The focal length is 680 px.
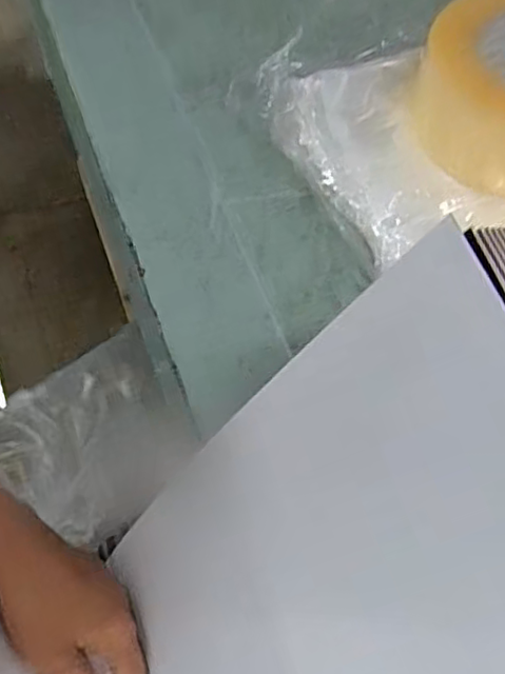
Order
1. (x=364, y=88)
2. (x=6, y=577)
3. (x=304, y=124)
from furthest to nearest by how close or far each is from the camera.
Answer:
(x=364, y=88) > (x=304, y=124) > (x=6, y=577)

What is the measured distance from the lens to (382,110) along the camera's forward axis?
1.452 ft

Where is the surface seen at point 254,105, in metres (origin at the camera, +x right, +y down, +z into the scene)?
(0.001, -0.155, 0.460)

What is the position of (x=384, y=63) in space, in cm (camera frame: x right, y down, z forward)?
(8.7, -18.1, 45.5)

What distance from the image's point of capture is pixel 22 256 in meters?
1.42

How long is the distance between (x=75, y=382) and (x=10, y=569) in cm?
13.5

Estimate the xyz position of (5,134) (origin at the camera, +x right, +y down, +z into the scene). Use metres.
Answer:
(-0.566, -0.464, 1.547)

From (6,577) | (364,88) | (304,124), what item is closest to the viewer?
(6,577)

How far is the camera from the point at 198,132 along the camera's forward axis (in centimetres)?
45.6

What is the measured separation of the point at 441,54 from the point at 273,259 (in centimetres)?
17.0

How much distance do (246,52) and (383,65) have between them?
0.330 ft

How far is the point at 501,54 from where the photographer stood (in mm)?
442

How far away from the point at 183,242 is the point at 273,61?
14.3 centimetres

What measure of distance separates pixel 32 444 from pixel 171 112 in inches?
9.66

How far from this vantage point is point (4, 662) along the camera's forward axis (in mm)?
343

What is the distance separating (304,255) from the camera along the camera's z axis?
16.44 inches

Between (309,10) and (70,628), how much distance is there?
1.421 feet

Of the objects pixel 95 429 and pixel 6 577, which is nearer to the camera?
pixel 6 577

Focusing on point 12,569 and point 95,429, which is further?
point 95,429

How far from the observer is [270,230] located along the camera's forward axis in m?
0.42

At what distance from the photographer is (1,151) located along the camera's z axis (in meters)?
1.56

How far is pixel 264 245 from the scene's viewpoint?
0.42 m
